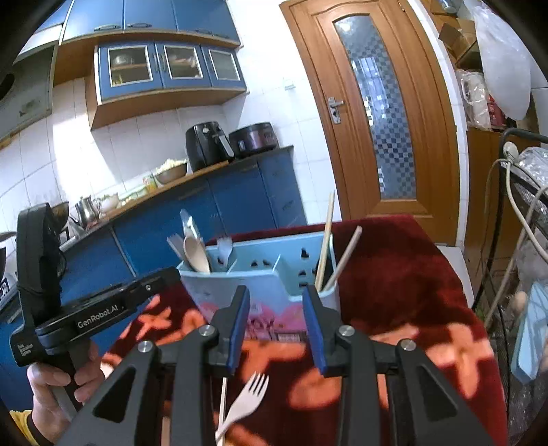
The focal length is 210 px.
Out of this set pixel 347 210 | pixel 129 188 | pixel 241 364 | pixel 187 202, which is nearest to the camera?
pixel 241 364

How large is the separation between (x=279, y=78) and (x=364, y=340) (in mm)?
1590

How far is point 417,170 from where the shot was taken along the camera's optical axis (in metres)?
1.023

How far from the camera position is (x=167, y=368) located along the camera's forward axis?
63mm

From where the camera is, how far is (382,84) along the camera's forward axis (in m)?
0.873

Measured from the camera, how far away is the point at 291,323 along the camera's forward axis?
0.717ft

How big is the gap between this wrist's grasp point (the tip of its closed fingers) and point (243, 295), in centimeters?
2.8

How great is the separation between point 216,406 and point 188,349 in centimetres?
17.6

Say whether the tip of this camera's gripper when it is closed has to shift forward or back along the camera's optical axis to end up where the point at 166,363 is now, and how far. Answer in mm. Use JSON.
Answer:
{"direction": "back", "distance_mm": 66}

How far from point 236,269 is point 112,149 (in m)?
1.192

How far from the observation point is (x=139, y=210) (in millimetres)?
625

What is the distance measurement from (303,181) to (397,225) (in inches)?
46.31

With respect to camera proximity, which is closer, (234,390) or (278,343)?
(234,390)

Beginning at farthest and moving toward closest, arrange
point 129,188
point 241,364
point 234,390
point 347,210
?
point 347,210 > point 129,188 > point 241,364 > point 234,390

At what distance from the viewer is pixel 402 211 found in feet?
3.938

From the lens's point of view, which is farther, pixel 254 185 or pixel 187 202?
pixel 254 185

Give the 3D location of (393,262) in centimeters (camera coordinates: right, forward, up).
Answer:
(19.1, 30.0, -3.9)

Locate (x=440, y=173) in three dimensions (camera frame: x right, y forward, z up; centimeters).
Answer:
(100.6, 93.0, 39.4)

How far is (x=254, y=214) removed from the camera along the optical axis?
1.144m

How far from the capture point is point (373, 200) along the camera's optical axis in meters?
1.288

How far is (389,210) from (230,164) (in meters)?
1.046

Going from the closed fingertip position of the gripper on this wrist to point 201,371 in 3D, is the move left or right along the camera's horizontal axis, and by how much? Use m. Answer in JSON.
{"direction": "left", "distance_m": 0.025}

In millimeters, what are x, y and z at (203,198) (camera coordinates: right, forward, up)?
(-308, 861, 170)

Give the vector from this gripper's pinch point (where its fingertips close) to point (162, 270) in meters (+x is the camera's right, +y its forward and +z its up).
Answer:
(-0.105, 0.044, 0.007)

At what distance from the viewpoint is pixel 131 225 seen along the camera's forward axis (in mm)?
603

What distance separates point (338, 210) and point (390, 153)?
0.572 metres

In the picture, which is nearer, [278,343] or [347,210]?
[278,343]
